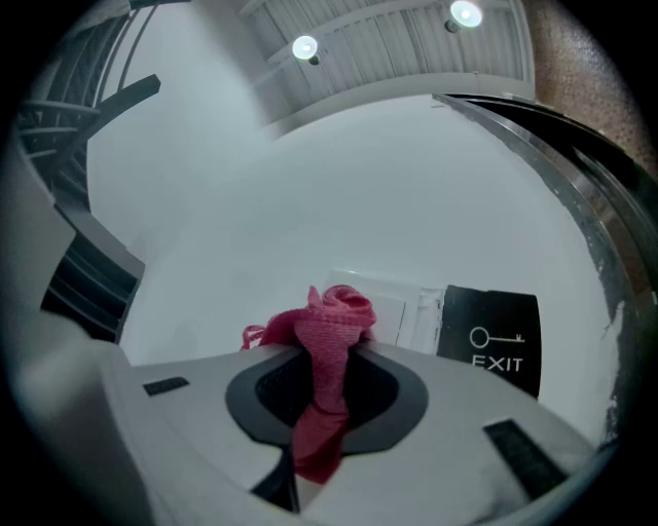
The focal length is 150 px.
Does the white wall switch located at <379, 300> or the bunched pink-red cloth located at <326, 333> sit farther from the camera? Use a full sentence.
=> Seen from the camera, of the white wall switch located at <379, 300> and the bunched pink-red cloth located at <326, 333> the further one is the white wall switch.
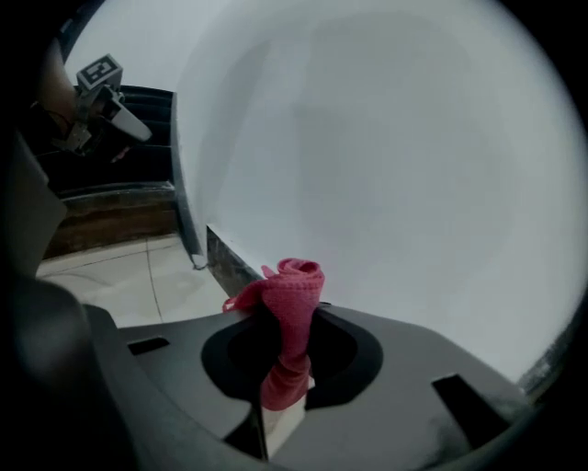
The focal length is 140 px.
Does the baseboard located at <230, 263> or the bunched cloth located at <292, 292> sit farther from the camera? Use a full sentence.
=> Seen from the camera, of the baseboard located at <230, 263> and the bunched cloth located at <292, 292> the further one is the baseboard.
